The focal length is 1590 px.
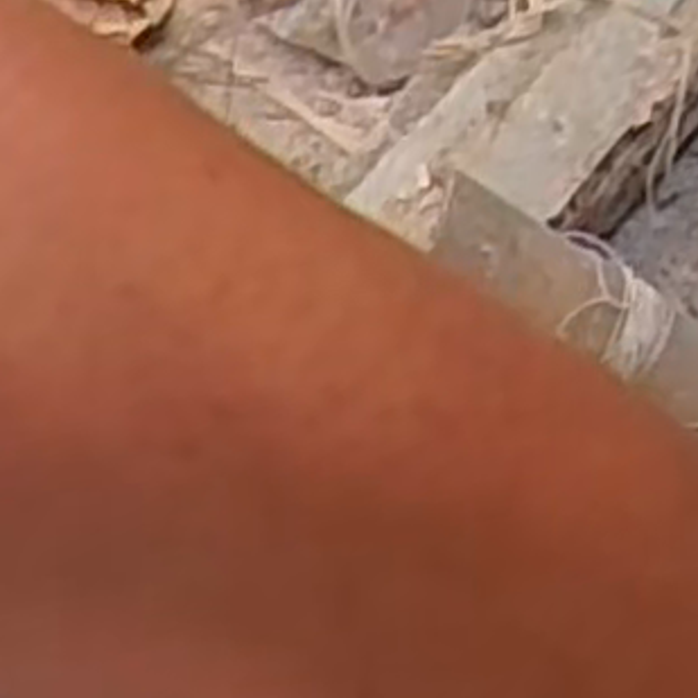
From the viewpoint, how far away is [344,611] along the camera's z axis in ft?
0.339

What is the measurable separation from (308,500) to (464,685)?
0.020m

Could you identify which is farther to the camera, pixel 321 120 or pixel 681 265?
pixel 321 120

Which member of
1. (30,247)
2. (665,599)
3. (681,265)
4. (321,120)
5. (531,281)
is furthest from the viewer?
(321,120)

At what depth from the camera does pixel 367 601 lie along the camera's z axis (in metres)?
0.103

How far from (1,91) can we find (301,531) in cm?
3.1

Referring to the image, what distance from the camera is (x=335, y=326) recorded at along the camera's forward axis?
3.83 inches

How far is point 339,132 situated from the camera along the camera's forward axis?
970mm

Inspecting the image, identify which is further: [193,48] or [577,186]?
[193,48]

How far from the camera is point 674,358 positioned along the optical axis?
77.8cm

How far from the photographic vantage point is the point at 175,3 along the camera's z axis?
40.59 inches

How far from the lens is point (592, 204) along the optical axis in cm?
83.4

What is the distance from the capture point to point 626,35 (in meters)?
0.882

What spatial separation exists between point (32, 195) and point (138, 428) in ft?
0.047

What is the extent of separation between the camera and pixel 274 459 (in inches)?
3.81

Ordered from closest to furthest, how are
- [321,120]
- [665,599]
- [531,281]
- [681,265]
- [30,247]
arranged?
[30,247] → [665,599] → [531,281] → [681,265] → [321,120]

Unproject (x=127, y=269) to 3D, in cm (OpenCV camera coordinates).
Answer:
(-1.2, -0.4, 9.1)

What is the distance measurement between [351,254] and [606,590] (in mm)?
30

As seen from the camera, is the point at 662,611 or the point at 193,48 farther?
the point at 193,48

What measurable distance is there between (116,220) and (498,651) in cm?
3.9

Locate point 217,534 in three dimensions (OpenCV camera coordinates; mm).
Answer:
(-8, 11, 98)

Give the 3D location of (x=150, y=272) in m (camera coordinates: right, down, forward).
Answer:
(-0.011, -0.004, 0.091)
